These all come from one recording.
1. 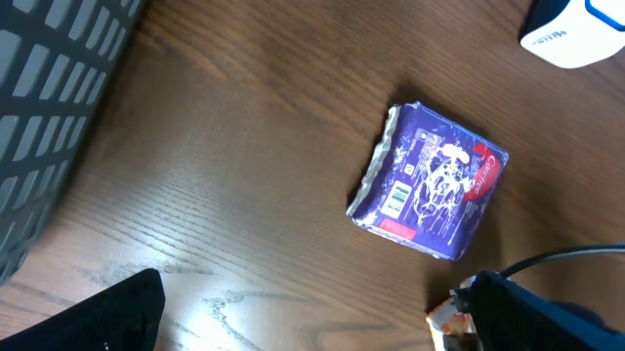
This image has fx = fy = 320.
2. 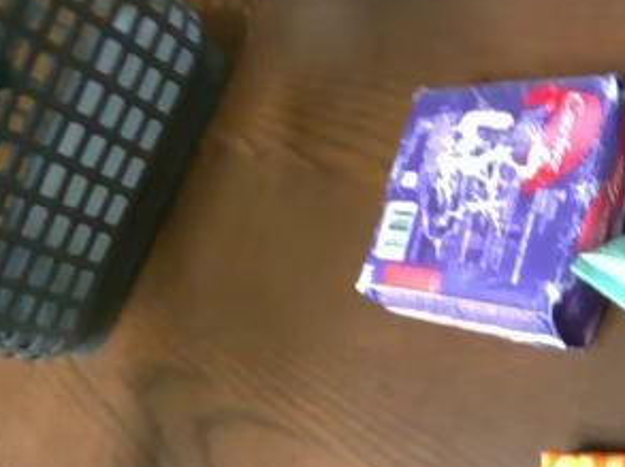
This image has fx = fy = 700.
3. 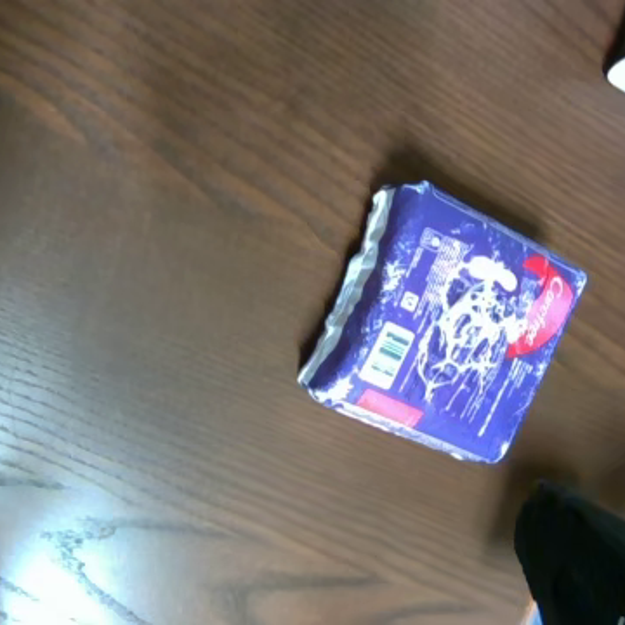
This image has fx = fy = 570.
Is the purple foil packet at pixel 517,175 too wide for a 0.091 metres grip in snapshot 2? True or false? True
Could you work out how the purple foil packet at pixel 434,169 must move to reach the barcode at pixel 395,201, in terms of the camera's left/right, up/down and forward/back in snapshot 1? 0.04 metres left, 0.03 metres down, 0.00 metres back
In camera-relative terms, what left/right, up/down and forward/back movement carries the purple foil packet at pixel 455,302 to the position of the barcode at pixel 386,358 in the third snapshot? 0.04 metres left, 0.03 metres down, 0.00 metres back
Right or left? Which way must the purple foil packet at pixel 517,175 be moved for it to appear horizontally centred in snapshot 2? Left
